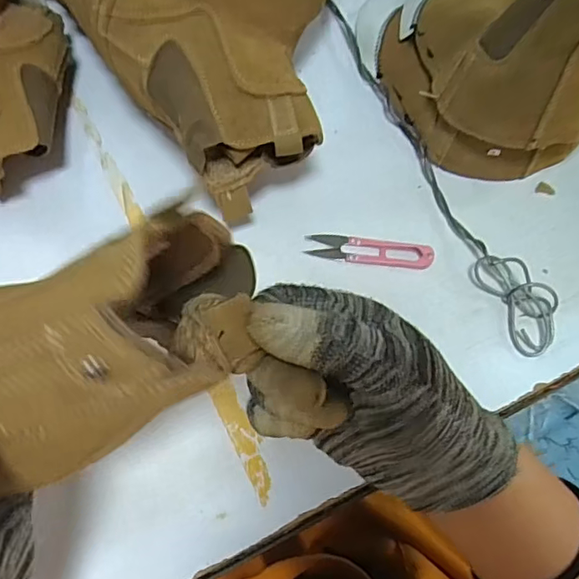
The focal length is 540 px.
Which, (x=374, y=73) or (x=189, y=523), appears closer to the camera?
(x=189, y=523)

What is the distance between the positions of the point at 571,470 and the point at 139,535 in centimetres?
114.9

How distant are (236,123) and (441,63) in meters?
0.208

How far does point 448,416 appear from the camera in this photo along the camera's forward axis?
0.222 metres

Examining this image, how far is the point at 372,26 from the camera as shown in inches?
21.88

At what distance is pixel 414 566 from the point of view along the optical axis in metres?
0.442

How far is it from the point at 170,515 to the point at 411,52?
44.1 centimetres

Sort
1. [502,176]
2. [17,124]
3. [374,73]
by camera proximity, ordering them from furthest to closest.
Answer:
[374,73], [502,176], [17,124]

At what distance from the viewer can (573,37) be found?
0.366 meters

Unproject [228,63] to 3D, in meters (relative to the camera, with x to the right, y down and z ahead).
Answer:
(-0.043, -0.157, 0.394)

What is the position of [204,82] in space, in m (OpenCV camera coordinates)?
(-0.059, -0.141, 0.385)

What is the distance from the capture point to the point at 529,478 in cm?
26.3

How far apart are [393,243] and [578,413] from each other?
3.191ft

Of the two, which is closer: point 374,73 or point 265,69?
point 265,69

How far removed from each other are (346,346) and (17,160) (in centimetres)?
39.2

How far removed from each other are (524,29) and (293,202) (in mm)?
205

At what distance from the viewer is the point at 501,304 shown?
42.9cm

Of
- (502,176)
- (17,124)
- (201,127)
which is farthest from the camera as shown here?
(502,176)

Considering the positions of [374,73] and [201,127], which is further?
[374,73]

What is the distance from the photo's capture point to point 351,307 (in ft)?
0.811

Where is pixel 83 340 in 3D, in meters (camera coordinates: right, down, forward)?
(-0.063, 0.016, 0.165)

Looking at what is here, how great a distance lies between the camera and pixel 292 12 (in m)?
0.448

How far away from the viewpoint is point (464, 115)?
0.435m
